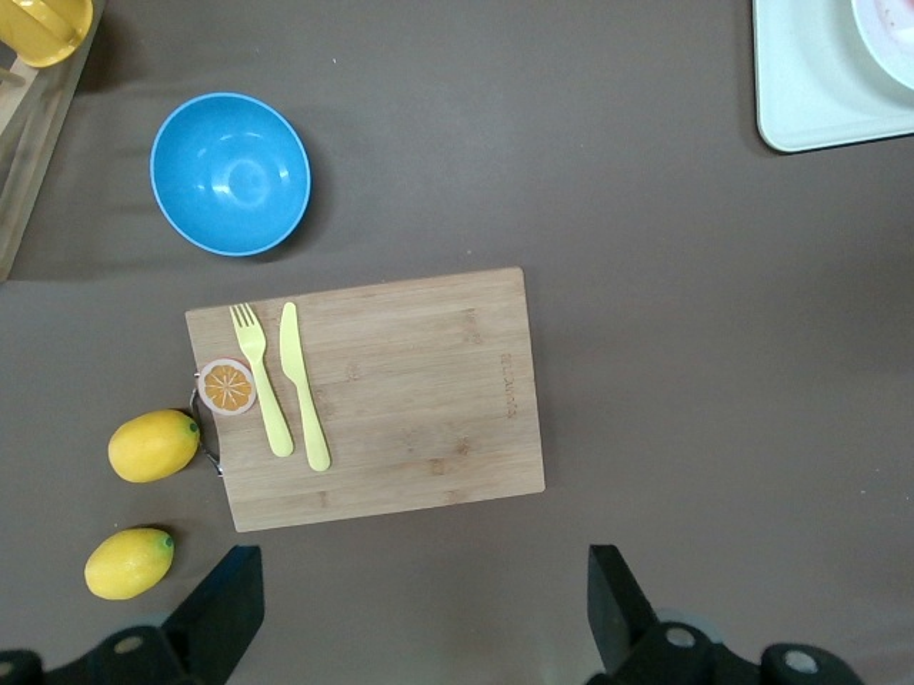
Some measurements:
1. How far must the arm move sideways so the gripper is aligned with the cutting board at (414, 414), in cm? Just the number. Count right as positive.
-4
2. How far ahead of the fingertips, along the gripper's axis, is the cutting board, in cm? Just the number.
40
